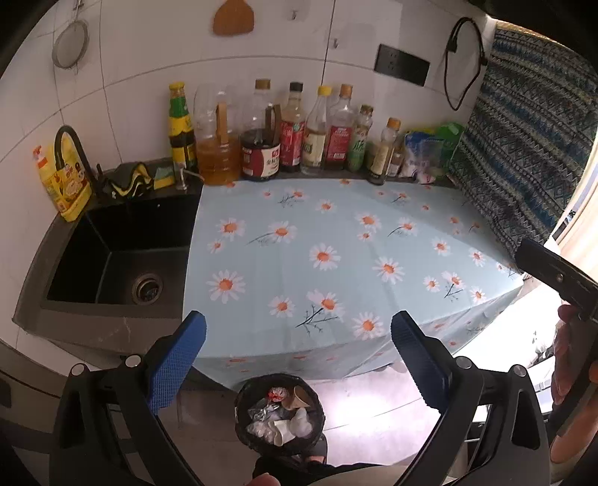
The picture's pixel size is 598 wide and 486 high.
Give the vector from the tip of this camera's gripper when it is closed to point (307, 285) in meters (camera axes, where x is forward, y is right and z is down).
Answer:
(0.262, 0.013, 0.025)

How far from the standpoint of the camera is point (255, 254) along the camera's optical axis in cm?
42.3

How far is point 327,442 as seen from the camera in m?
0.827

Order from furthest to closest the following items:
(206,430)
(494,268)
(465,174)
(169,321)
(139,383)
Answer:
(206,430) → (465,174) → (494,268) → (169,321) → (139,383)

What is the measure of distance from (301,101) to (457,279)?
578mm

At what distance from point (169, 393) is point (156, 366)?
0.015m

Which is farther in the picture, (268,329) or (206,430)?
(206,430)

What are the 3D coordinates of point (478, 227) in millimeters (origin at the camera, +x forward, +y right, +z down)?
(572, 568, -72)

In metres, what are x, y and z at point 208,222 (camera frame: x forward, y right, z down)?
(0.461, -0.195, -0.058)

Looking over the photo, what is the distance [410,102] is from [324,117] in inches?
12.05

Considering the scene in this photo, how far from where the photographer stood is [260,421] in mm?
521

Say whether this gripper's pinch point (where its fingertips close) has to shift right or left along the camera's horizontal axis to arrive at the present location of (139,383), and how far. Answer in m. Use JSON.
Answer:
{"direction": "left", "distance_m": 0.057}

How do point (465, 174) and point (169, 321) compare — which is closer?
point (169, 321)

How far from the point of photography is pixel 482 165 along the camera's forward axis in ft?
1.837

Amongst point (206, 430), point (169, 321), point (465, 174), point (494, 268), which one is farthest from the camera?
point (206, 430)

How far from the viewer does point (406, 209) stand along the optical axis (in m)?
0.567

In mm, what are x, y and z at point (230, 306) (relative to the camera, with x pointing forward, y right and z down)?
(351, -112, 91)

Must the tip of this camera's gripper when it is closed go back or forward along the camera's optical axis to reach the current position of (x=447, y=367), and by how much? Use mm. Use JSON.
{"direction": "back", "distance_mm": 65}

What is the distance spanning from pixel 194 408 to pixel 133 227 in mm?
884

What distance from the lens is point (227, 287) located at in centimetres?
37.3

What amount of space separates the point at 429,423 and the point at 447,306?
107.5 cm

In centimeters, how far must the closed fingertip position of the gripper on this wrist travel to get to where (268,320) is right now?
23.2

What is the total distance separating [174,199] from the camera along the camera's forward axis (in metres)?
0.519

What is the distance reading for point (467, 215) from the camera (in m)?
0.601

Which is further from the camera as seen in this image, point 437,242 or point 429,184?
point 429,184

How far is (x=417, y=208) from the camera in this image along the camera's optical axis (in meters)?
0.578

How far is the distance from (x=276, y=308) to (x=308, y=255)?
0.125 meters
